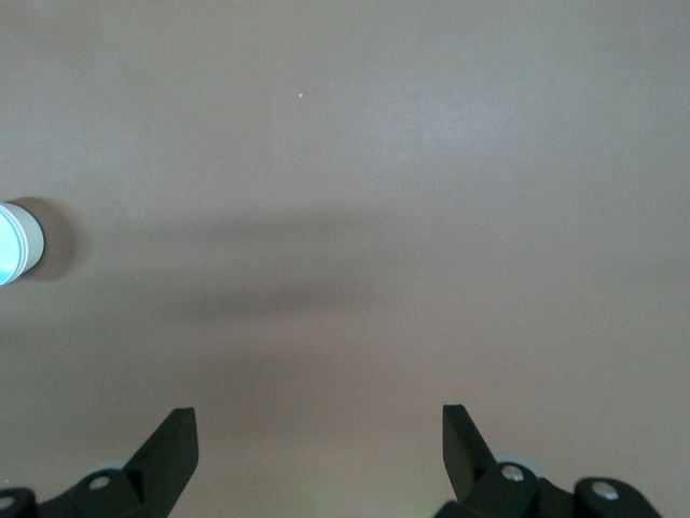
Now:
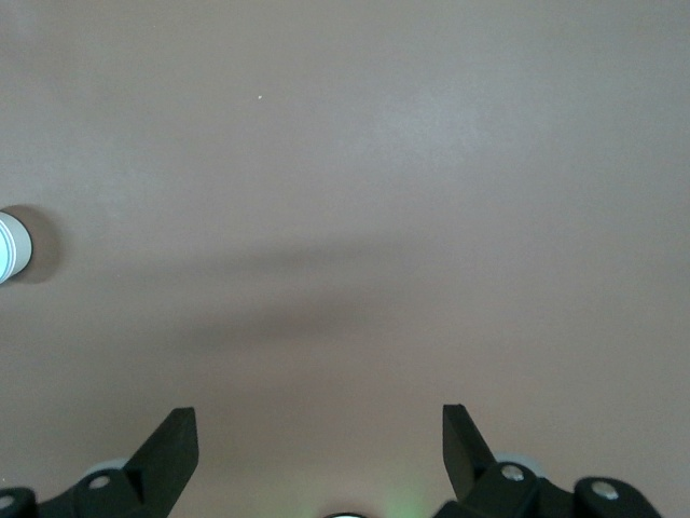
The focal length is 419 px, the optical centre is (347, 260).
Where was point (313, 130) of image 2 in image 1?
[355, 132]
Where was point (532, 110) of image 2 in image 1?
[594, 124]
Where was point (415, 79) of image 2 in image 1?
[471, 83]
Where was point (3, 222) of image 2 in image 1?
[14, 215]
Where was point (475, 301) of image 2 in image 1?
[516, 322]
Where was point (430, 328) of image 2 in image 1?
[466, 348]
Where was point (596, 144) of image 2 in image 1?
[660, 163]
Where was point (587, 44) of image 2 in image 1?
[662, 54]
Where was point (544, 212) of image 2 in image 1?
[597, 233]
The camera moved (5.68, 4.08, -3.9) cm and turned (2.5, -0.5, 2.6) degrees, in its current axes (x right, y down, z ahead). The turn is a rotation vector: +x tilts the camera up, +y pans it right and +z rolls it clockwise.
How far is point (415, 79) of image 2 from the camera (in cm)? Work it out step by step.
In image 1: (471, 83)
Lens distortion: small
Corrected for the turn = (471, 83) rotated by (-2.5, 0.5, -2.6) degrees = (465, 98)
Shift in x = 465 − 415 = 50 px
Pixels from centre = 465 − 347 = 118 px
Depth = (focal length × move right − pixels from centre × move ahead) ÷ shift = (419 × 5.68 − 118 × (-3.9)) ÷ 50 = (2379.92 − (-460.2)) ÷ 50 = 2840.12 ÷ 50 = 56.8 cm
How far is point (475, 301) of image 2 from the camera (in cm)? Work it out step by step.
In image 1: (516, 322)
Lens distortion: small
Corrected for the turn = (516, 322) rotated by (-2.5, 0.5, -2.6) degrees = (525, 333)
Shift in x = 525 − 475 = 50 px
Pixels from centre = 525 − 347 = 178 px
Depth = (focal length × move right − pixels from centre × move ahead) ÷ shift = (419 × 5.68 − 178 × (-3.9)) ÷ 50 = (2379.92 − (-694.2)) ÷ 50 = 3074.12 ÷ 50 = 61.5 cm
